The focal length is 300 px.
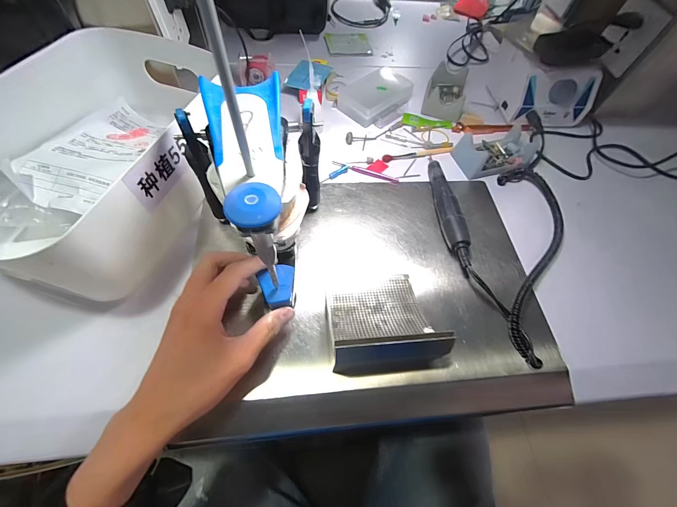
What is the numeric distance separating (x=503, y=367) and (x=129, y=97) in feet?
1.947

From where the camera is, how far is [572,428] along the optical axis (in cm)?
104.5

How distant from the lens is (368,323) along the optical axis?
0.294m

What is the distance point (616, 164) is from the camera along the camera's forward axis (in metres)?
0.506

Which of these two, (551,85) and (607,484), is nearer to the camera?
(551,85)

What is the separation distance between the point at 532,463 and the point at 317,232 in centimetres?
117.3

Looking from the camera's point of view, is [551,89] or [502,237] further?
[551,89]

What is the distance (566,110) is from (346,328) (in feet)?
1.809

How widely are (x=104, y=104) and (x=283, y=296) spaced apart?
380 mm

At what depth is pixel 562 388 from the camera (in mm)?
316

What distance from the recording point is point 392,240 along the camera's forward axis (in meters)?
0.373

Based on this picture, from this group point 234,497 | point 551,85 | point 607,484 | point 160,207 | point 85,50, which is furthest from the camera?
point 607,484

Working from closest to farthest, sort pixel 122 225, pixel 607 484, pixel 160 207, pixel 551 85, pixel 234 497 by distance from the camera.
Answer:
pixel 122 225 < pixel 160 207 < pixel 234 497 < pixel 551 85 < pixel 607 484

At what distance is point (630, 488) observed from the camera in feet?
3.075

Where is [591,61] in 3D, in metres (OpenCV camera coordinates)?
(0.394, -0.299, 0.460)

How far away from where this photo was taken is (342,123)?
48.6cm

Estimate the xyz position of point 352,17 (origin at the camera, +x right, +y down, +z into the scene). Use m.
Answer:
(0.031, -0.543, 0.679)

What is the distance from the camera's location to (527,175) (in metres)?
0.456

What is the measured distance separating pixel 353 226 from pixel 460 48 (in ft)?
1.768

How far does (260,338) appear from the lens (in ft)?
0.859

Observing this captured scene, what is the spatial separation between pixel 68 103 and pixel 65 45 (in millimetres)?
63

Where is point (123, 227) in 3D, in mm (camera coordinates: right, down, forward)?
(-193, -23, 265)

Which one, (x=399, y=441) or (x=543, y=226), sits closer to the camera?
(x=543, y=226)
